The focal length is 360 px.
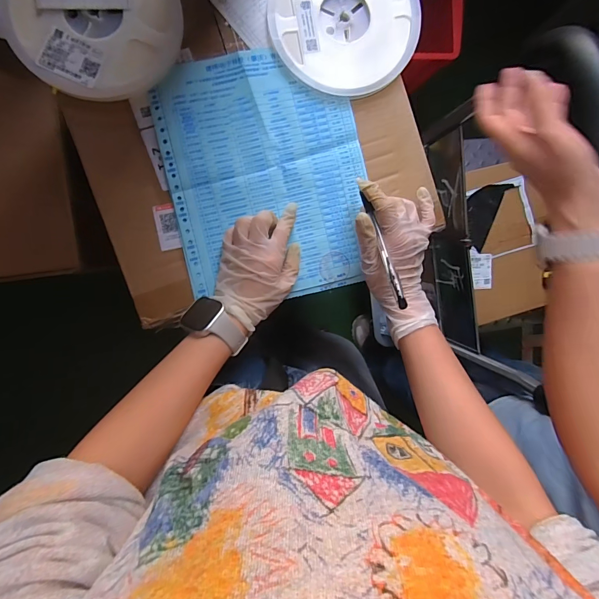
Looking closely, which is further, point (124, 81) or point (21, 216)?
point (21, 216)

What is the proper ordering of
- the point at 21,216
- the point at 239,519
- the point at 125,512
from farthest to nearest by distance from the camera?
the point at 21,216 → the point at 125,512 → the point at 239,519

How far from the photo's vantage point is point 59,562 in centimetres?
20.0

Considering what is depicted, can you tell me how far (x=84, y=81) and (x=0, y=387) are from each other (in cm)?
32.9

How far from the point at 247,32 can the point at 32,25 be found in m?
0.222

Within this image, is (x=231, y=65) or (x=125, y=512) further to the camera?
(x=231, y=65)

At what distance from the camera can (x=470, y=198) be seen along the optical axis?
2.921 feet

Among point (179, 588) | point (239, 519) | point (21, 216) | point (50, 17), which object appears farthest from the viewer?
point (21, 216)

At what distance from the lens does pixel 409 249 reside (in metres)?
0.373

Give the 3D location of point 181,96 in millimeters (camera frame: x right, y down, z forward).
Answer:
(-133, -230, 379)

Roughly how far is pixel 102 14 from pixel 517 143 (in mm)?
429

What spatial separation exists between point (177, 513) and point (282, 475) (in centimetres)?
5.8

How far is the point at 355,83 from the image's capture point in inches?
15.74

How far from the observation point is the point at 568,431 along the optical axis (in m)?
0.318

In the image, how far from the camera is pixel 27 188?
574 millimetres

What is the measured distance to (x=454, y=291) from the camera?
79.1 centimetres

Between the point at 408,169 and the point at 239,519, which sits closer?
the point at 239,519

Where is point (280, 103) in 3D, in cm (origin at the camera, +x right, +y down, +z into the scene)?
(-2.3, -23.0, 39.7)

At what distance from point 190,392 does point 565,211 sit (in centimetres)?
34.8

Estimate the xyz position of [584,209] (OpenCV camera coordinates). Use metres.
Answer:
(0.221, -0.072, 0.281)

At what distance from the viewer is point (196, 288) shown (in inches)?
15.85

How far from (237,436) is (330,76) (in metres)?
0.388

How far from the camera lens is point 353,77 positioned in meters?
0.398
